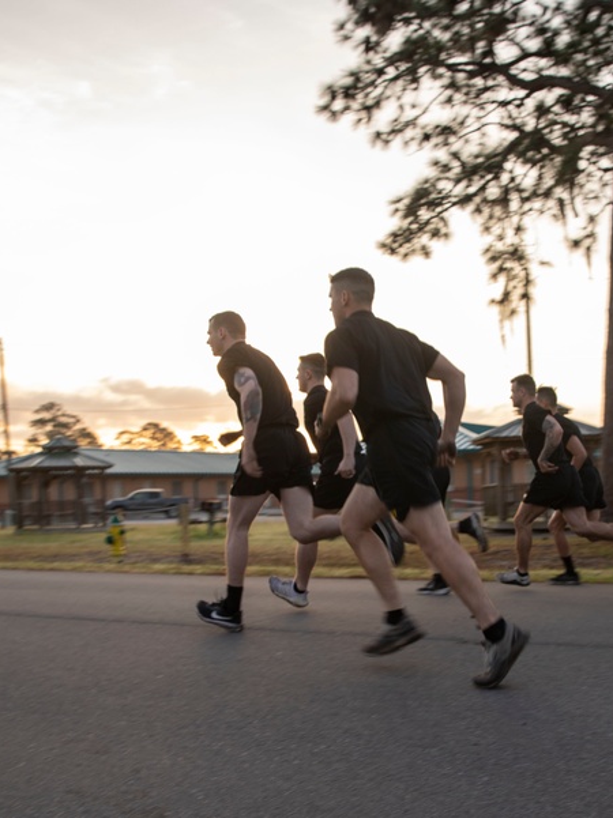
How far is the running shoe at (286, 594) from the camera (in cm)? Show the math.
Edge pixels: (268, 579), (308, 602)
True size across the line of sight ≈ 34.4 cm
Size in pixels = sqrt((308 - 268)^2 + (602 - 579)^2) = 46 px
Focal length ≈ 1010 px
Depth = focal length * true size / size in pixels = 1010 * 34.4 / 46 = 755.3 cm
